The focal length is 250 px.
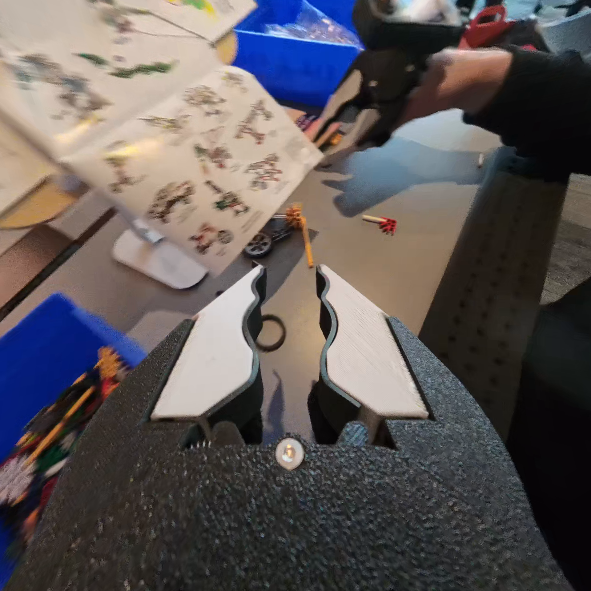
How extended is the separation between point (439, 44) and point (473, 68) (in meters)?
0.07

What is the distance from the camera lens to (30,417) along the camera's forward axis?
268mm

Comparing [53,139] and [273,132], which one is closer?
[53,139]

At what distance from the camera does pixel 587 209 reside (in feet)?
3.83

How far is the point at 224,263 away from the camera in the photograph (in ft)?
0.80

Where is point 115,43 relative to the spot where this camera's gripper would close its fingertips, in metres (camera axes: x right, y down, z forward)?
(-0.162, -0.211, 0.071)

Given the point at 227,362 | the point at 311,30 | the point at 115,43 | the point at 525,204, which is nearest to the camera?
the point at 227,362

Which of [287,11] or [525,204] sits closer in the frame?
[525,204]

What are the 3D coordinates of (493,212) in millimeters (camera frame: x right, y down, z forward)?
(259, -109, 325)

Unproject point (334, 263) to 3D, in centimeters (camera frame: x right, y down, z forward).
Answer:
(5.3, -4.3, 34.0)

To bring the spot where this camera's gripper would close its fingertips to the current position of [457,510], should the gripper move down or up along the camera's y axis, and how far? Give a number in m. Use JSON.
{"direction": "down", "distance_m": 0.053}

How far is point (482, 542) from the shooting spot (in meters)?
0.04

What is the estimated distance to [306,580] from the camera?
0.121 feet

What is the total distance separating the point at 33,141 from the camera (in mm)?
191

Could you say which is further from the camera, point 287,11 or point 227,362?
point 287,11

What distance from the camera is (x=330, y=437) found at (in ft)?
0.84

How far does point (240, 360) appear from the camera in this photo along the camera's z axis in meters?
0.08

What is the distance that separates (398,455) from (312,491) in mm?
19

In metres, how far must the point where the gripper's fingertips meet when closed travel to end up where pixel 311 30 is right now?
0.61

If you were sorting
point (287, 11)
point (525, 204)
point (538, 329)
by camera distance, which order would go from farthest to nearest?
point (287, 11) > point (525, 204) > point (538, 329)

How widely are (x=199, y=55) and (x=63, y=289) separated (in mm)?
358

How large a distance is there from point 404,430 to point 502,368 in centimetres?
26.5

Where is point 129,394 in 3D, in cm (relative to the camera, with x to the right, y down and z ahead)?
(-4.5, 2.7, 6.7)

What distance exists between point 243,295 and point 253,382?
0.151 ft

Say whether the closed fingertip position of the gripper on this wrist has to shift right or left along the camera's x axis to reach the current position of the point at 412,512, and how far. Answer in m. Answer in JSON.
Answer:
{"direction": "right", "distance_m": 0.020}

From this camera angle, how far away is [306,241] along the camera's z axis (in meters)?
0.35

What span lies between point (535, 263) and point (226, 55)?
43.7 cm
